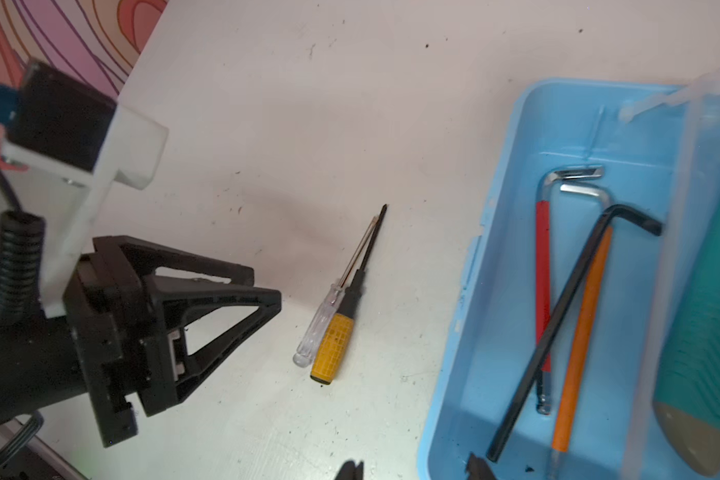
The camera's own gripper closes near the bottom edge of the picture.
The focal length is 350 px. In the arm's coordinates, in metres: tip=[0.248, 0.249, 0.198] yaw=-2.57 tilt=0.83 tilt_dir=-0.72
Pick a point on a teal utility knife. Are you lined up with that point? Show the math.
Teal utility knife: at (719, 303)
Spot straight below the gripper: (472, 429)
Gap right in the image ≈ 0.128 m
Gap up in the image ≈ 0.059 m
Image right, in the arm's axes = (cos(yaw), sin(yaw)) = (cos(-2.57), sin(-2.57)) = (-0.841, -0.541)
Image up, in the arm's axes = (-sin(yaw), cos(yaw)) = (0.541, -0.841)
Move = gap right × image right + gap up × image up = 0.128 × (-0.841, -0.541) + 0.059 × (0.541, -0.841) = (-0.076, -0.119) m
New position = tip + move = (0.248, 0.249) + (-0.076, -0.119) = (0.172, 0.130) m
Distance to move = √((-0.076)² + (-0.119)²) = 0.141 m
Lined up (within 0.02 m)? 0.141 ≥ 0.02, so no
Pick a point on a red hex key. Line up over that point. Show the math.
Red hex key: at (541, 272)
Spot straight below the gripper: (472, 429)
Gap right in the image ≈ 0.061 m
Gap up in the image ≈ 0.107 m
Image right, in the arm's axes = (cos(yaw), sin(yaw)) = (cos(-2.57), sin(-2.57)) = (-0.841, -0.541)
Image up, in the arm's axes = (-sin(yaw), cos(yaw)) = (0.541, -0.841)
Move = gap right × image right + gap up × image up = 0.061 × (-0.841, -0.541) + 0.107 × (0.541, -0.841) = (0.007, -0.123) m
New position = tip + move = (0.248, 0.249) + (0.007, -0.123) = (0.255, 0.126) m
Distance to move = √(0.007² + (-0.123)²) = 0.123 m
Lined up before the move (within 0.02 m)? 0.123 ≥ 0.02, so no
